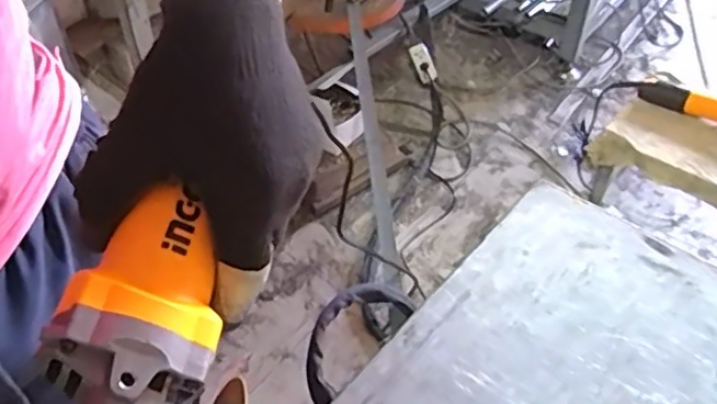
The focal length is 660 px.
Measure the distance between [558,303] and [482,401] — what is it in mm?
87

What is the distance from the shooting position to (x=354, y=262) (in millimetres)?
1555

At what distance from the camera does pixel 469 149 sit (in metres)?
1.846

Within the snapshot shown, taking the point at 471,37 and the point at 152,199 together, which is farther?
the point at 471,37

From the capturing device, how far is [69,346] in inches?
10.54

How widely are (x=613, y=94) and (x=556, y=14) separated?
30.1cm

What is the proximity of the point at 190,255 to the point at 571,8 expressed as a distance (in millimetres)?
1925

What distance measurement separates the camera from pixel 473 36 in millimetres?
2251

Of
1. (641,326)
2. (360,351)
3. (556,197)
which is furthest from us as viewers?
(360,351)

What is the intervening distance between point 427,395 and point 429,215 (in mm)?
1281

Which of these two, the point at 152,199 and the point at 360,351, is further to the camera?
the point at 360,351

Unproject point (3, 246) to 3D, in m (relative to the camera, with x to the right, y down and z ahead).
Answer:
(-0.221, 0.028, 0.398)

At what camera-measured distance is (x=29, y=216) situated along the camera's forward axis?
1.355 ft

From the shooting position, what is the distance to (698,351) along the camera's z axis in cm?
41.3

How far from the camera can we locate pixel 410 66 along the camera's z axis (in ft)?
6.659

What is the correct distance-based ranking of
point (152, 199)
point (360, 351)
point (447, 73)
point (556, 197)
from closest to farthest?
point (152, 199)
point (556, 197)
point (360, 351)
point (447, 73)

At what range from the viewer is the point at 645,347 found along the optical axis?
41.3 cm

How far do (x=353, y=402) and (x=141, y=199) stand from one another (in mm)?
168

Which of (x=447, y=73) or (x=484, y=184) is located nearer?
(x=484, y=184)

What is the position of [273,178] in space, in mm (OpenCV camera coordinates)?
(-40, -11, 306)

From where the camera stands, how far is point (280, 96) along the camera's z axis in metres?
0.318

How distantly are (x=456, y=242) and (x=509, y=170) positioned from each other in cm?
31.8

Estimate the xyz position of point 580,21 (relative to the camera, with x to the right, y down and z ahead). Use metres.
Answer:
(0.664, -0.544, 2.000)
